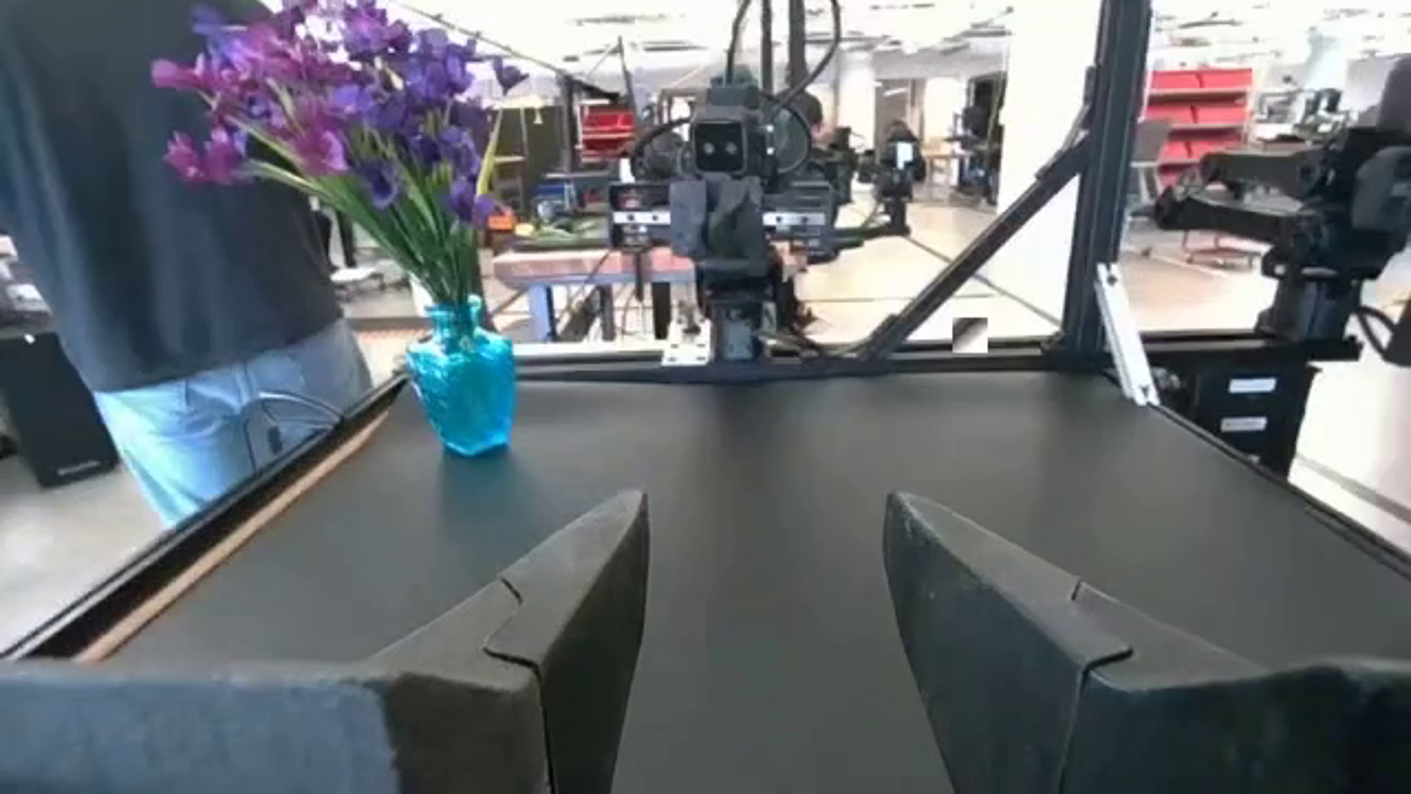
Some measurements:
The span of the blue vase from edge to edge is 82 mm.
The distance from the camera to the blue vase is 592 mm.
